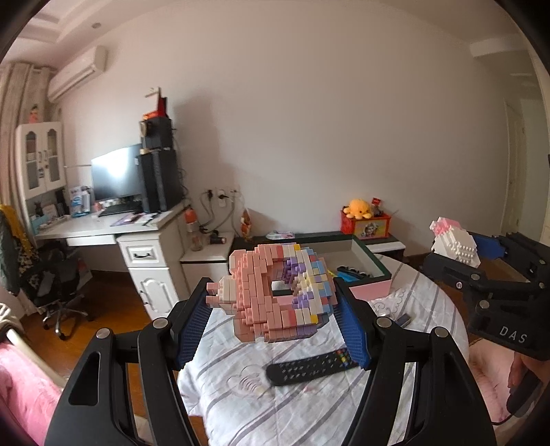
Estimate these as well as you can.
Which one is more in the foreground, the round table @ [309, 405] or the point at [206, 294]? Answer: point at [206, 294]
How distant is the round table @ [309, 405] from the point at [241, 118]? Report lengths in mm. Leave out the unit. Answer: 1465
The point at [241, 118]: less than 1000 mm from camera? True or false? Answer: False
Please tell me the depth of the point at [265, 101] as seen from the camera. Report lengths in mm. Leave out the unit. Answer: 1252
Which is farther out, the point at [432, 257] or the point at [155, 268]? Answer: point at [155, 268]
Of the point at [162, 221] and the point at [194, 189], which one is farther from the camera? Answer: point at [194, 189]
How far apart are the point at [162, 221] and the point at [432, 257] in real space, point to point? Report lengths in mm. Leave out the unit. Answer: 1122
